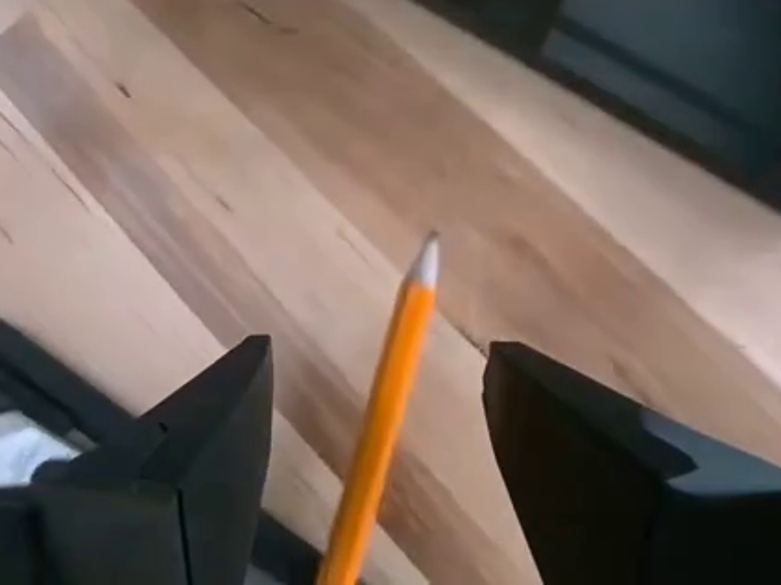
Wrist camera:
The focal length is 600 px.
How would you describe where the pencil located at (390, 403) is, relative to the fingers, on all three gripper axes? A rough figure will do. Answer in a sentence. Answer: The end effector reaches the pencil located at (390, 403) with its fingertips after moving 0 centimeters right, 2 centimeters down and 1 centimeter forward.
